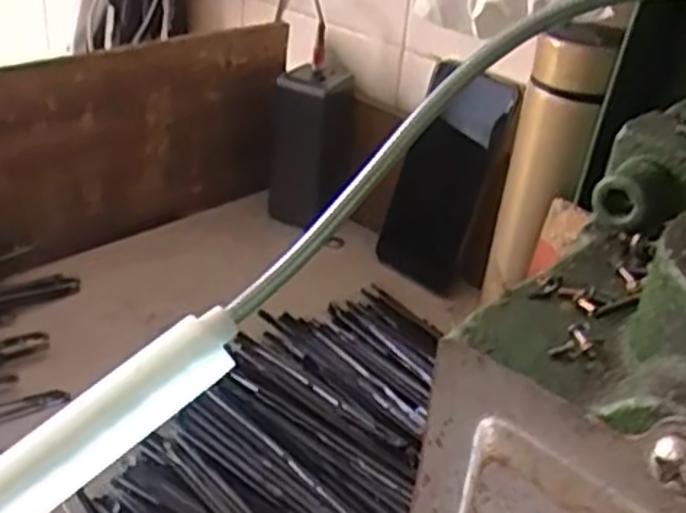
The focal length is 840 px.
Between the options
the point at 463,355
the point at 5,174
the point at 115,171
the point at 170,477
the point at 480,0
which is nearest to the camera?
the point at 463,355

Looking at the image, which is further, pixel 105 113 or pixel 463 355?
pixel 105 113

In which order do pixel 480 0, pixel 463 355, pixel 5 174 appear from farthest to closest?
pixel 5 174 → pixel 480 0 → pixel 463 355

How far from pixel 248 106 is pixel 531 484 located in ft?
1.977

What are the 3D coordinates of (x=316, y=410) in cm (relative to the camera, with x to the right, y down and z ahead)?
(-1.5, 9.0, 49.1)

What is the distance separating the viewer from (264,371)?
1.659 feet

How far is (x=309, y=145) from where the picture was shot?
0.729 m

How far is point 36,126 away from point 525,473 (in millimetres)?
539

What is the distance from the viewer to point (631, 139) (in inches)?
7.29

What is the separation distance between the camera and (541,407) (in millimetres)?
144

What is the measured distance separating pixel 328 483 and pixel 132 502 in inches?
4.05

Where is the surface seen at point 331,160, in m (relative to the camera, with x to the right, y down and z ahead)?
(-0.010, -0.085, 0.738)

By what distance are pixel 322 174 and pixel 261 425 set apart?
31.9 cm

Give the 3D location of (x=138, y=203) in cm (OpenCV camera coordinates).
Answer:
(-17.5, -4.5, 71.4)

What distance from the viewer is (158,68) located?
0.641 meters

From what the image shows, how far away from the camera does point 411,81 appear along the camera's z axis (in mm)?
678

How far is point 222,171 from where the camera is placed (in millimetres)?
748

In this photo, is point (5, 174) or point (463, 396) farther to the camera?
point (5, 174)

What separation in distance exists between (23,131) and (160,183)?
138mm

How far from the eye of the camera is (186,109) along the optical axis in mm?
673

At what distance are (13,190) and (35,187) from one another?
1.9 cm

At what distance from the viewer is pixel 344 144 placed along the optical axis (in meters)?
0.733

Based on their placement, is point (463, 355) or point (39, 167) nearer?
point (463, 355)
